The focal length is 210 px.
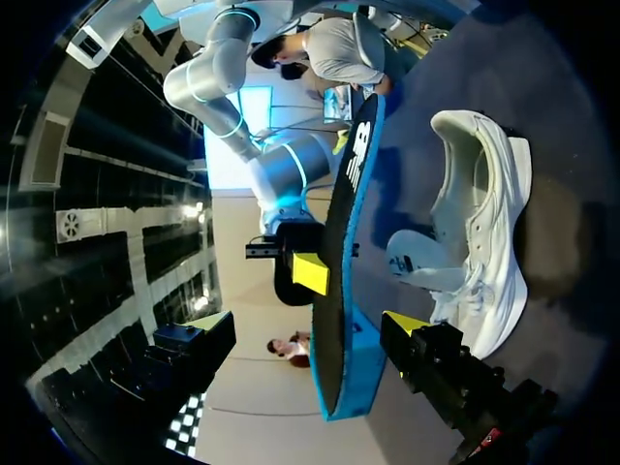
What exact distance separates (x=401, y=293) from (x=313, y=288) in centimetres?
33.2

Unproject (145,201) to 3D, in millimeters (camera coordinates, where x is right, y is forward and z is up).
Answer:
(-3857, 3682, 854)

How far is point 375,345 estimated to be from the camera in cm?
42.5

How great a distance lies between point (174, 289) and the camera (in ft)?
15.904

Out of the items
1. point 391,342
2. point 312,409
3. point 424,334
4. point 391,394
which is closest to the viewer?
point 424,334

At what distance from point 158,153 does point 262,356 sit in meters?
5.119

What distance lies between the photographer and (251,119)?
1.607 metres

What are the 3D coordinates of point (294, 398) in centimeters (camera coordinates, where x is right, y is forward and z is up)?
(-14.7, 172.1, -176.0)

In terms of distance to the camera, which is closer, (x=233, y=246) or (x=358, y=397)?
(x=358, y=397)

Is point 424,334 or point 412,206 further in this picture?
point 412,206

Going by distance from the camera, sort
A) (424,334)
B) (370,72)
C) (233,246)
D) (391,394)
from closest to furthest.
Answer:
(424,334) < (391,394) < (370,72) < (233,246)

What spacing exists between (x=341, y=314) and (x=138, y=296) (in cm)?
527.0

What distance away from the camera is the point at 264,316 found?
2665mm

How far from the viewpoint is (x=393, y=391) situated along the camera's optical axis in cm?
35.4

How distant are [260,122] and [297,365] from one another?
8.534 ft

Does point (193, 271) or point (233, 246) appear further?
point (193, 271)

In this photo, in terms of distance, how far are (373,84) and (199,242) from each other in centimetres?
673.6

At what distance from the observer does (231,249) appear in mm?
2462

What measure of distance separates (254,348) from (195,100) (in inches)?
104.56

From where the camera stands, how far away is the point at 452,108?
224mm

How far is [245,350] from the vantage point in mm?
2252

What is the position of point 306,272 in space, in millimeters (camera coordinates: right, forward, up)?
(-1, 161, -28)

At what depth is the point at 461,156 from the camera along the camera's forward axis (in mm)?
168
